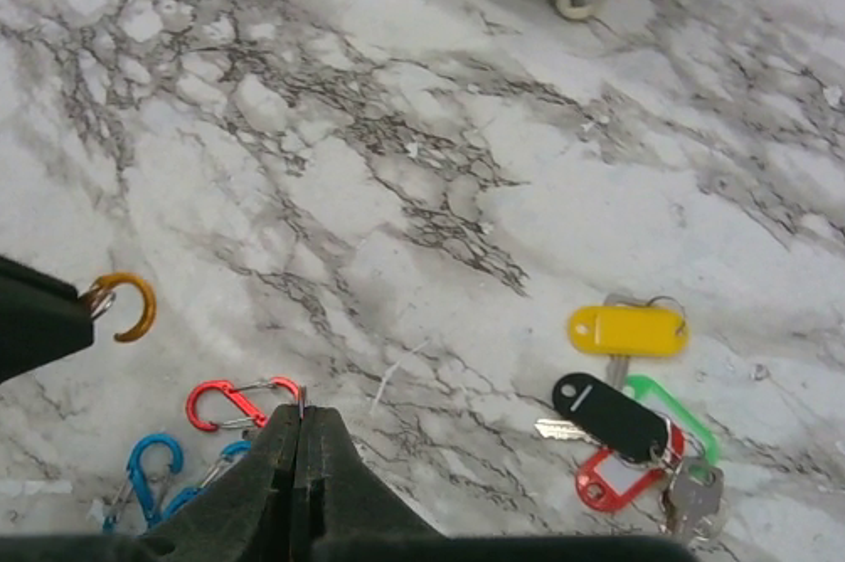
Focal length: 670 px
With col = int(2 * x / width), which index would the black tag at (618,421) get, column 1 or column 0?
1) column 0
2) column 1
2) column 1
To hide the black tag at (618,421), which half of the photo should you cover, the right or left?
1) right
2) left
1) right
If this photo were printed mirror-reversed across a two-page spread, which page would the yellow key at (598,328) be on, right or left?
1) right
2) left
2) left
